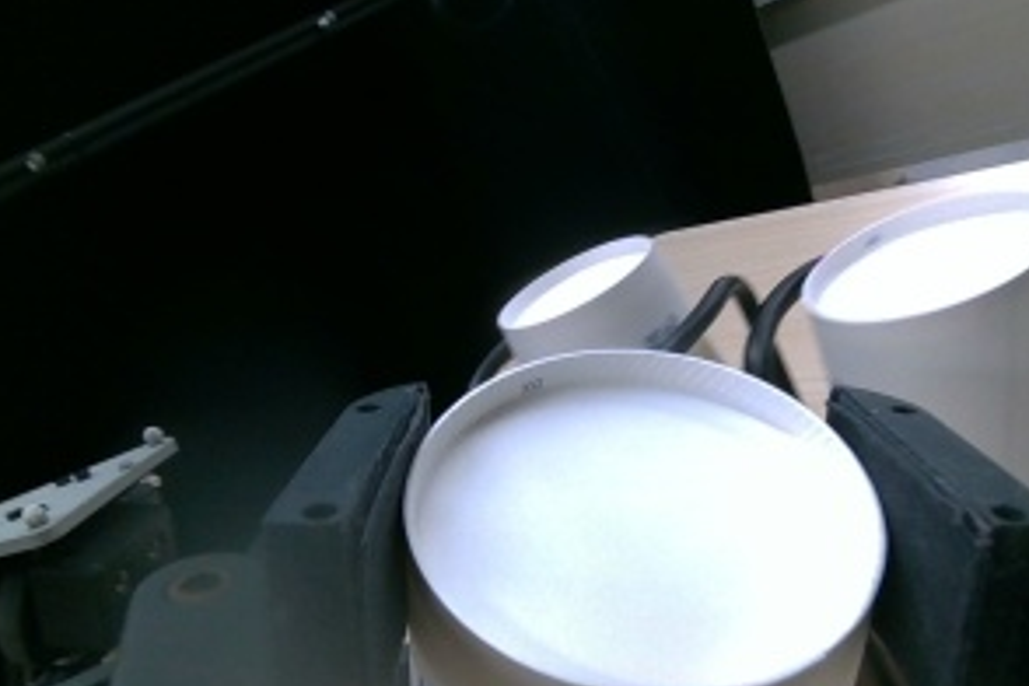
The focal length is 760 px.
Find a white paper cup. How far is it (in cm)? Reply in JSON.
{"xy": [645, 526], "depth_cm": 8.3}
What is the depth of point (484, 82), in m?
1.415
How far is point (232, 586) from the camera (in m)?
0.064
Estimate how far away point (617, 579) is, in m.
0.077
